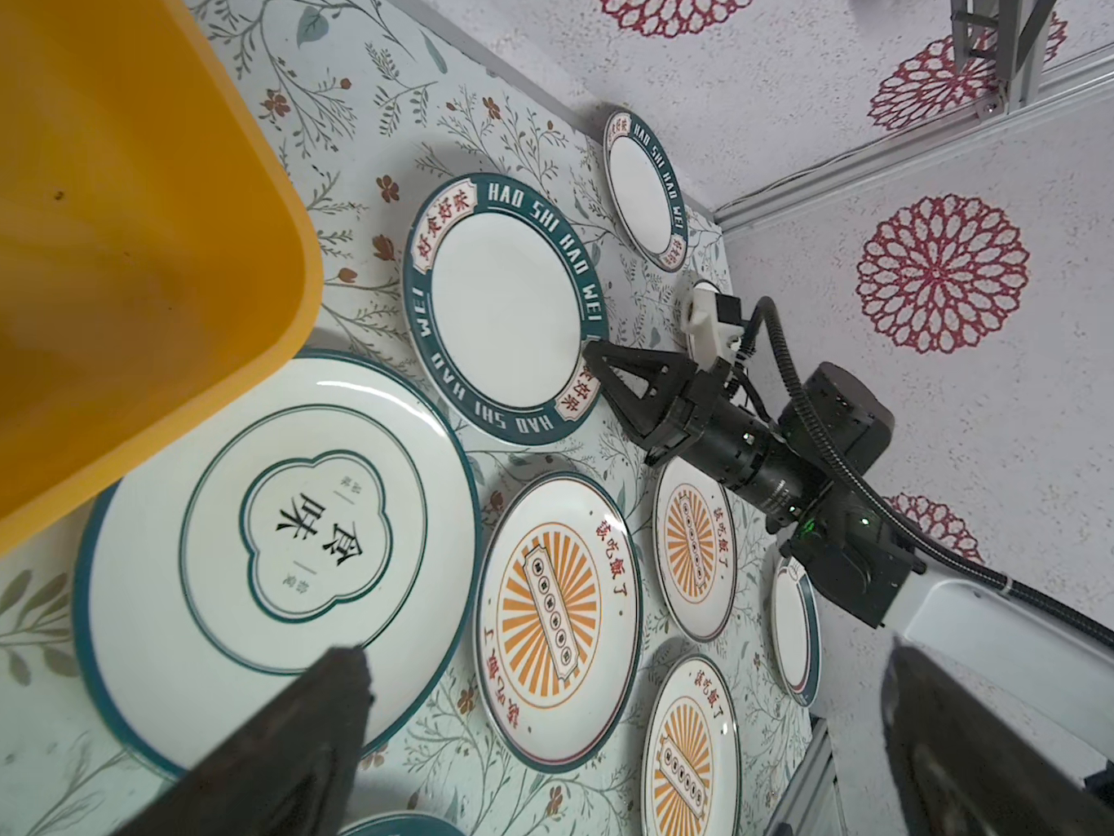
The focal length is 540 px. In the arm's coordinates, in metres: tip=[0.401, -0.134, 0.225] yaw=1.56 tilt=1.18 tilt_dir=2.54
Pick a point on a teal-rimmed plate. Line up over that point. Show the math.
Teal-rimmed plate: at (264, 546)
Spot straight below the gripper: (163, 651)
Offset right in the picture ≈ 0.029 m
Offset up in the picture ≈ 0.039 m
Picture right, in the arm's axes = (cos(yaw), sin(yaw)) = (cos(1.56), sin(1.56)) = (0.011, 1.000)
Picture up, in the arm's axes = (-sin(yaw), cos(yaw)) = (-1.000, 0.011)
Move = offset right × picture right + offset up × picture up = 0.029 × (0.011, 1.000) + 0.039 × (-1.000, 0.011) = (-0.039, 0.029) m
Goal = tip + move = (0.401, -0.134) + (-0.039, 0.029) = (0.362, -0.105) m
Distance to move = √((-0.039)² + 0.029²) = 0.049 m
Lined up before moving (within 0.02 m)? 0.049 ≥ 0.02, so no
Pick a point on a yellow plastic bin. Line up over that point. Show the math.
Yellow plastic bin: at (107, 261)
Spot straight below the gripper: (163, 651)
Offset right in the picture ≈ -0.055 m
Offset up in the picture ≈ 0.137 m
Picture right, in the arm's axes = (cos(yaw), sin(yaw)) = (cos(1.56), sin(1.56)) = (0.011, 1.000)
Picture up, in the arm's axes = (-sin(yaw), cos(yaw)) = (-1.000, 0.011)
Move = offset right × picture right + offset up × picture up = -0.055 × (0.011, 1.000) + 0.137 × (-1.000, 0.011) = (-0.138, -0.053) m
Goal = tip + move = (0.401, -0.134) + (-0.138, -0.053) = (0.263, -0.187) m
Distance to move = √((-0.138)² + (-0.053)²) = 0.148 m
Lined up before moving (within 0.02 m)? 0.148 ≥ 0.02, so no
